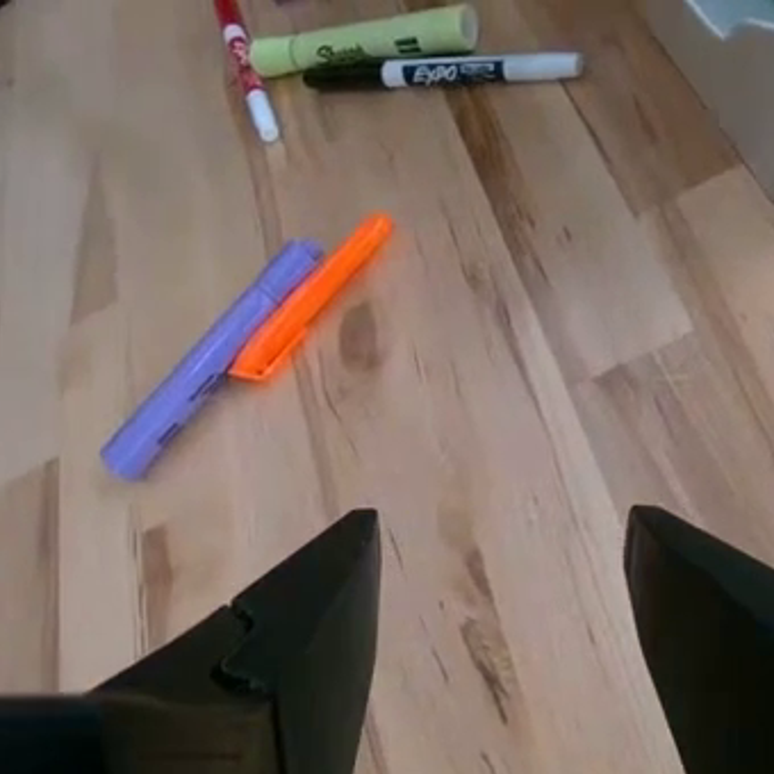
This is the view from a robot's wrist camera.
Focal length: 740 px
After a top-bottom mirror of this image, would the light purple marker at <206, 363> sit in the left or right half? left
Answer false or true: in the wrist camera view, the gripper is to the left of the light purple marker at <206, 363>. false
